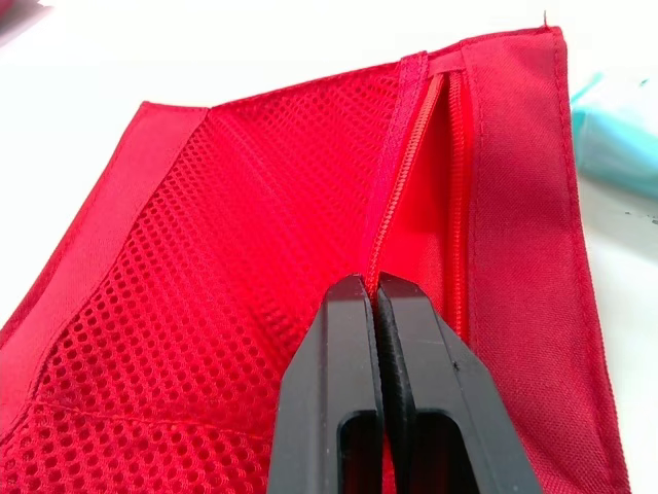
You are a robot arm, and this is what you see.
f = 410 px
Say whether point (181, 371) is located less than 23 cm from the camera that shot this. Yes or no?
Yes.
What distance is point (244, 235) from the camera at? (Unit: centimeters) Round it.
13 cm.
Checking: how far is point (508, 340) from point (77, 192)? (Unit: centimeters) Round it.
18 cm.
